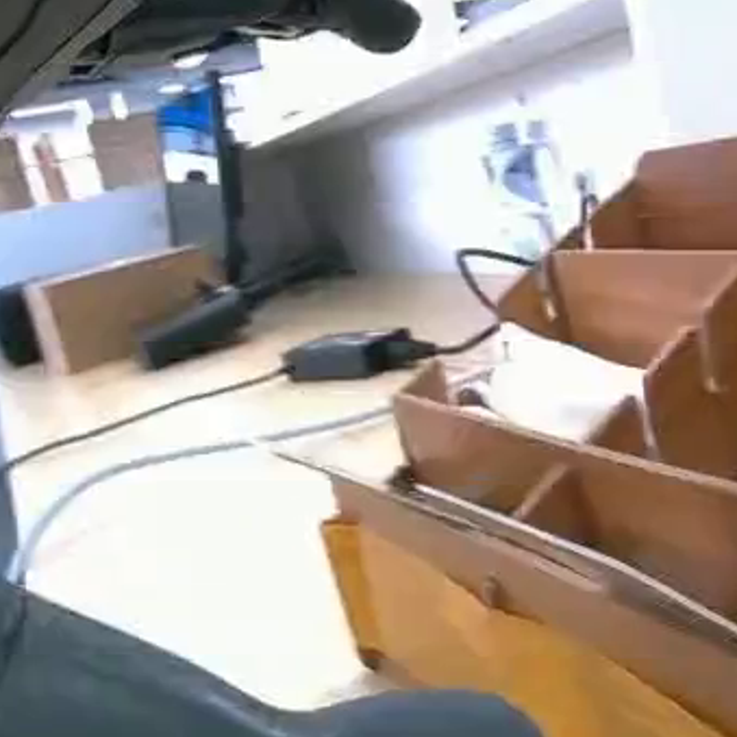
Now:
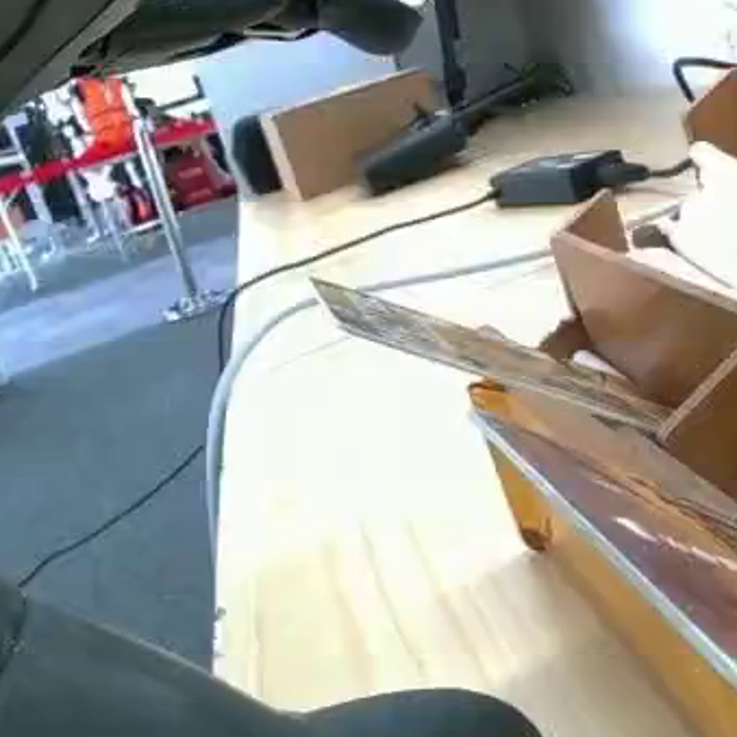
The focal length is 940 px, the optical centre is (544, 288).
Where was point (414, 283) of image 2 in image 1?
[212, 453]
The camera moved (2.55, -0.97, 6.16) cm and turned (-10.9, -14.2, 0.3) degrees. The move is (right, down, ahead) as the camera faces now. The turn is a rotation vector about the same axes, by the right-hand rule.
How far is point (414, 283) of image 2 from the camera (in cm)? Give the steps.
Match in image 1: (212, 453)
Lens distortion: small
Without the rotation = (212, 453) rotated by (10.9, 14.2, -0.3) degrees = (461, 269)
Parallax in x = 461 - 414 = 47 px
Pixels from centre = 461 - 544 = -83 px
Depth = (focal length · move right - pixels from centre · move ahead) / parallax = (940 · 2.55 - (-83) · 6.16) / 47 = (2397 - (-511.28)) / 47 = 2908.28 / 47 = 61.9 cm
